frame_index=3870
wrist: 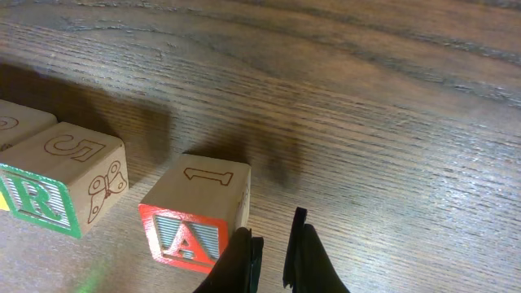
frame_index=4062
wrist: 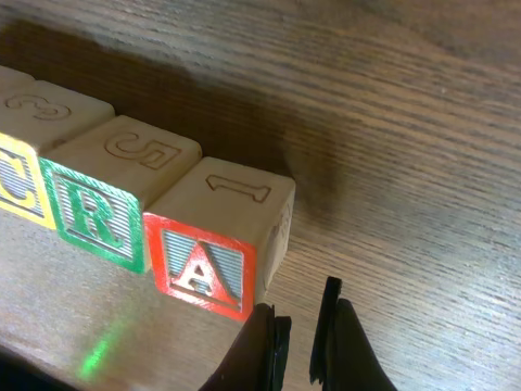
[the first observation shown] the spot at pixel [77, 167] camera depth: 92mm.
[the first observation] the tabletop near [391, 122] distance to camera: 84mm.
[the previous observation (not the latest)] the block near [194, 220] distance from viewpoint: 86mm.
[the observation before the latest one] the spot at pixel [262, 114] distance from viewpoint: 91mm.
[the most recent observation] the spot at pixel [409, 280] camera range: 105mm.
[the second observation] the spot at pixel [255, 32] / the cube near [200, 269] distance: 60mm.
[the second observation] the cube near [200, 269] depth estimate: 91mm.
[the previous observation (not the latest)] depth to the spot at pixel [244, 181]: 96mm.
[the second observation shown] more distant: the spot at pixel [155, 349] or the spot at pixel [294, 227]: The spot at pixel [155, 349].
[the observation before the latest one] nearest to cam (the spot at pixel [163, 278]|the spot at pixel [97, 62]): The spot at pixel [97, 62].
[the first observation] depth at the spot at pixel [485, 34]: 67mm.
